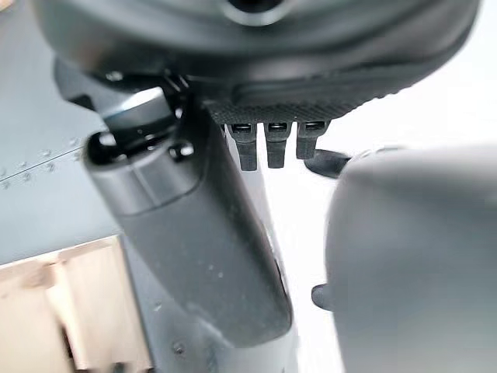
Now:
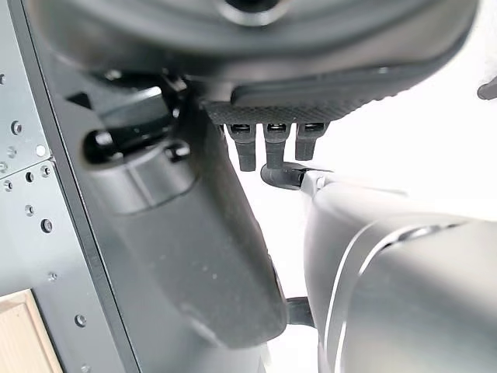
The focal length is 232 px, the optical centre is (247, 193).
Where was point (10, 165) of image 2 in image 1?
hidden
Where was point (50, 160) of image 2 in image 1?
hidden
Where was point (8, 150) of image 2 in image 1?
hidden
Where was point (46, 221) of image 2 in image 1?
hidden
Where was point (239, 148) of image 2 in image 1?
on the gripper
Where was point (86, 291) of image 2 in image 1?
hidden
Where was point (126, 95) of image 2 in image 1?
moved
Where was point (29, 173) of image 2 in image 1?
hidden
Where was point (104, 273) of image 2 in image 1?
hidden
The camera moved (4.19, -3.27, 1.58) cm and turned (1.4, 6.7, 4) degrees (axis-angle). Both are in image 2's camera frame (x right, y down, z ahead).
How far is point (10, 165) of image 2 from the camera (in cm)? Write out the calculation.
Match in image 1: hidden, so can't triangulate
Depth by eye ≈ 19.3 cm
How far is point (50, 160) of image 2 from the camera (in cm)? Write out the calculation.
Match in image 1: hidden, so can't triangulate
Depth by eye ≈ 21.9 cm
